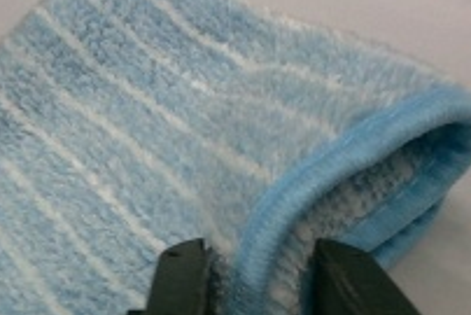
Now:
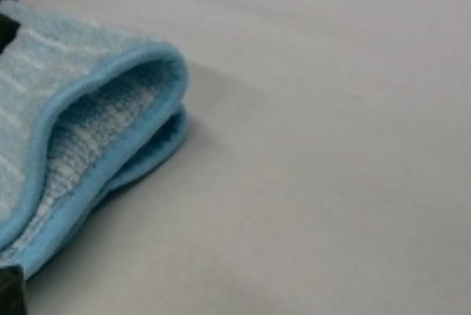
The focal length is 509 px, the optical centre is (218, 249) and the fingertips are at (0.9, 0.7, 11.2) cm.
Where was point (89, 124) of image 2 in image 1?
[313, 214]
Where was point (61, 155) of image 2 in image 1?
[277, 270]
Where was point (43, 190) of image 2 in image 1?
out of view
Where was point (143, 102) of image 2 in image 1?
[393, 178]
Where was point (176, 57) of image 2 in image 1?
out of view
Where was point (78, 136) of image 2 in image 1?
[297, 235]
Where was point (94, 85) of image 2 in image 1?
[357, 168]
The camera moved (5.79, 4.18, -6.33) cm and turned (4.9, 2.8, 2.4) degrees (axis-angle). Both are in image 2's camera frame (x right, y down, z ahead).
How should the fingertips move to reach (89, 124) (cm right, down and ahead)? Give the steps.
In image 1: (313, 214)
Lens distortion: small
With the camera's turn undone = (313, 214) rotated by (-4.9, -2.8, -2.4) degrees = (287, 254)
Shift in x = 287 - 89 = 198 px
Pixels from centre = 287 - 218 = 69 px
Depth = (focal length * move right - pixels from centre * move ahead) / shift = (509 * 5.79 - 69 * (-6.33)) / 198 = (2947.11 - (-436.77)) / 198 = 3383.88 / 198 = 17.1 cm
Right of the camera = (x - centre x) * depth / focal length = (89 - 218) * 17.1 / 509 = -4.3 cm
Down from the camera = (y - centre y) * depth / focal length = (124 - 249) * 17.1 / 509 = -4.2 cm
From the fingertips = (right, down, depth) - fingertips = (-4.3, -4.2, 17.1) - (0.9, 0.7, 11.2) = (-5.2, -4.9, 5.9) cm
Between the fingers? no
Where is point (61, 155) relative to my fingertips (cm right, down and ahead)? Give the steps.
In image 1: (277, 270)
Lens distortion: small
With the camera's turn undone = (277, 270) rotated by (-4.9, -2.8, -2.4) degrees = (254, 312)
Shift in x = 254 - 61 = 193 px
Pixels from centre = 254 - 218 = 36 px
Depth = (focal length * move right - pixels from centre * move ahead) / shift = (509 * 5.79 - 36 * (-6.33)) / 193 = (2947.11 - (-227.88)) / 193 = 3174.99 / 193 = 16.5 cm
Right of the camera = (x - centre x) * depth / focal length = (61 - 218) * 16.5 / 509 = -5.1 cm
Down from the camera = (y - centre y) * depth / focal length = (155 - 249) * 16.5 / 509 = -3.0 cm
From the fingertips = (right, down, depth) - fingertips = (-5.1, -3.0, 16.5) - (0.9, 0.7, 11.2) = (-6.0, -3.7, 5.3) cm
Between the fingers? no
